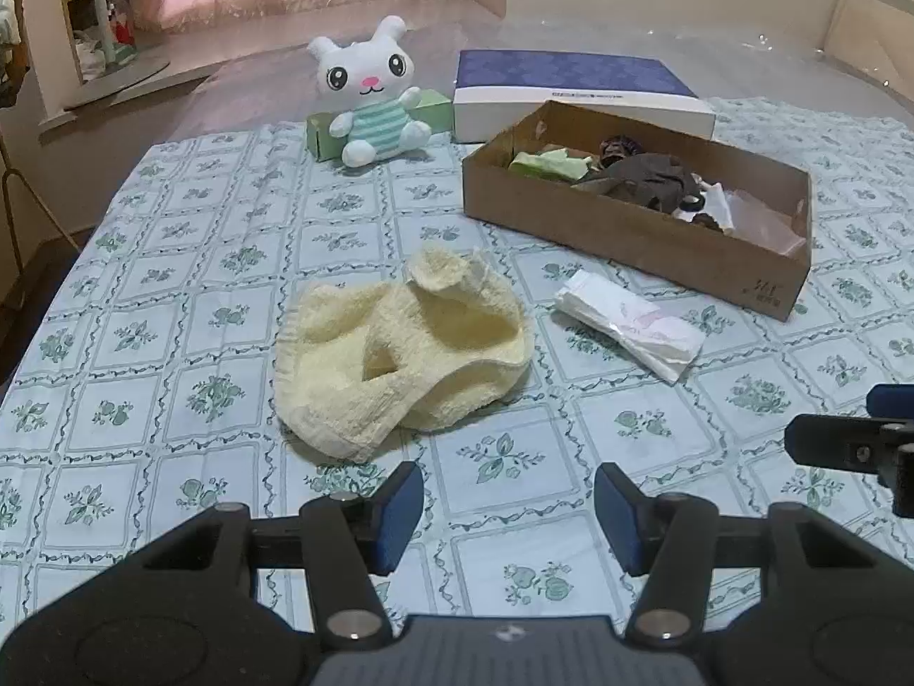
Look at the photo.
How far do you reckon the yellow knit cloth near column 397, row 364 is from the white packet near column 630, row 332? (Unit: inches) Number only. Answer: 6.9
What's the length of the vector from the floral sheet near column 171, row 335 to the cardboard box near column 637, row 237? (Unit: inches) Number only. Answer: 16.6
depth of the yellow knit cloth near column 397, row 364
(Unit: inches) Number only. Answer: 13.0
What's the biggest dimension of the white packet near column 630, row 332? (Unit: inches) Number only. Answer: 4.6
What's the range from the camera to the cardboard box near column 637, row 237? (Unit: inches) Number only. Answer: 17.8
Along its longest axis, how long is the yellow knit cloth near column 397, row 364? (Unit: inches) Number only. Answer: 7.3
